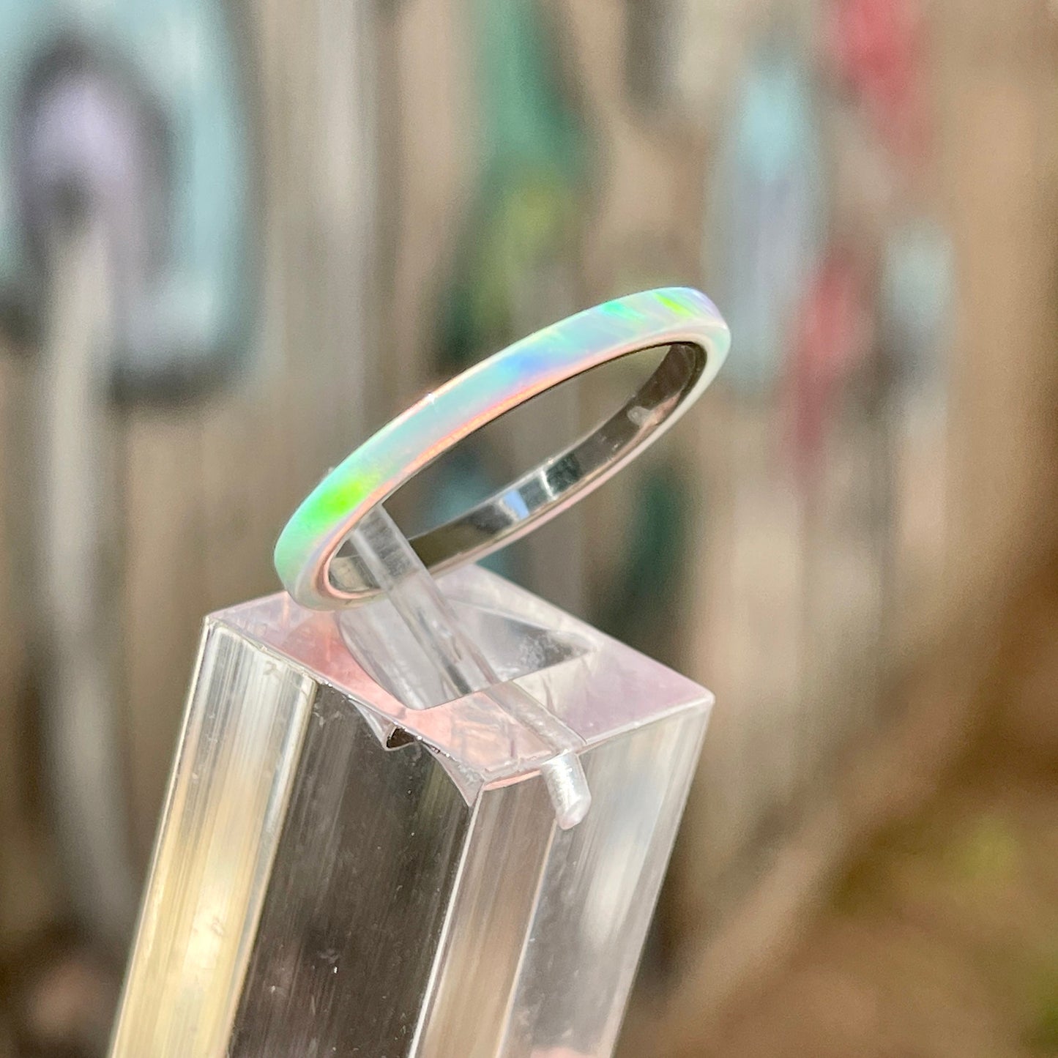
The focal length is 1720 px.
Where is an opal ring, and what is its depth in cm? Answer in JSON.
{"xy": [487, 401], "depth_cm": 6.7}
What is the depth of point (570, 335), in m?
0.068
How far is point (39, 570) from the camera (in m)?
0.092
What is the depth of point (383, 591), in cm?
7.8
